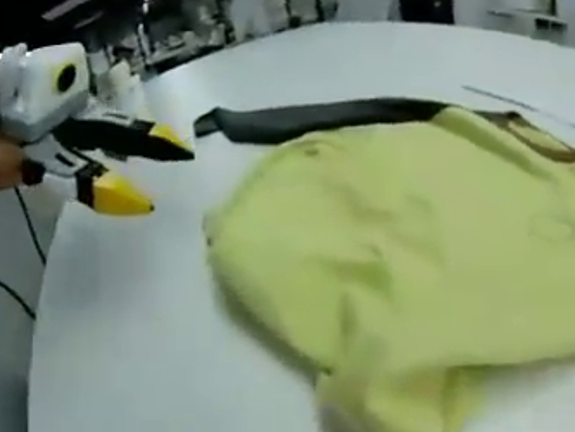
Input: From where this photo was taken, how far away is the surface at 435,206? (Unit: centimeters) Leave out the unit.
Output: 22
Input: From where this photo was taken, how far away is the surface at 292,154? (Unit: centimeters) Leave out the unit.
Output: 34
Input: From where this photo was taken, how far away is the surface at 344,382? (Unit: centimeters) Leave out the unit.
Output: 13
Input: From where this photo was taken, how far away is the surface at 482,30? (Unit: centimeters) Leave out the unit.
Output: 97
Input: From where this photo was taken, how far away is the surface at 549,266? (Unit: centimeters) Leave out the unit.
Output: 16
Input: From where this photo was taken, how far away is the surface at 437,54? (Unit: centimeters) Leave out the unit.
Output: 67
